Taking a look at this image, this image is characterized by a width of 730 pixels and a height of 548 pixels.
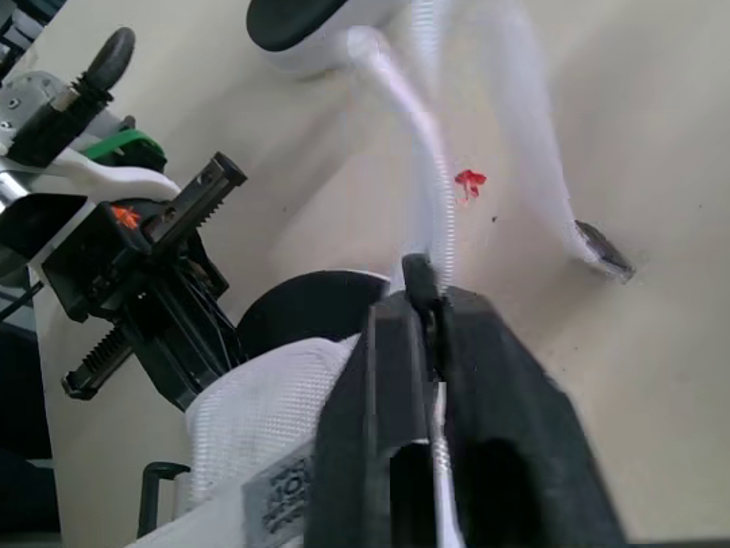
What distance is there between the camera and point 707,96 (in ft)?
0.492

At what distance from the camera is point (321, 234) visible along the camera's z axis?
22.7 centimetres

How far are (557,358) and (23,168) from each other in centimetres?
16.7

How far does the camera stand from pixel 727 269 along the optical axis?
0.435ft

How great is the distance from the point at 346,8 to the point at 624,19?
0.131 metres

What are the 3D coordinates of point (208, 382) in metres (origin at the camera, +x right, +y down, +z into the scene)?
(-0.054, 0.038, 0.185)

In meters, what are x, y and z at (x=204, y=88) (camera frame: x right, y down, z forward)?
(-0.098, -0.114, 0.325)

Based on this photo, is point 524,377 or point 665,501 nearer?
point 524,377

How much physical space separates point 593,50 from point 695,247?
8.1cm

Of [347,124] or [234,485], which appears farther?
[347,124]

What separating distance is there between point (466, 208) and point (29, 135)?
0.456ft

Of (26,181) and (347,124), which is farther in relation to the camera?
(347,124)

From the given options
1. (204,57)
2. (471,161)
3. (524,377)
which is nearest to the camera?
(524,377)

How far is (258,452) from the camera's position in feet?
0.499

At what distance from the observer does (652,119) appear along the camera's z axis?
0.157 metres

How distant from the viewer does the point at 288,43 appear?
0.863ft

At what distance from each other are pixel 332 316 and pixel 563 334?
3.35 inches

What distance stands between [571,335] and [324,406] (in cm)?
10.3

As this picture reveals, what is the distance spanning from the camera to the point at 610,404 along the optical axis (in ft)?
0.457

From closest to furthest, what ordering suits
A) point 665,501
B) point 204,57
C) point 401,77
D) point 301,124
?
point 401,77 < point 665,501 < point 301,124 < point 204,57

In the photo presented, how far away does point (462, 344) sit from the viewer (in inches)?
3.02

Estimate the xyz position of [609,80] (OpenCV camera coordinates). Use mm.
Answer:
(82, -65, 170)

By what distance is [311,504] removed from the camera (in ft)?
0.209
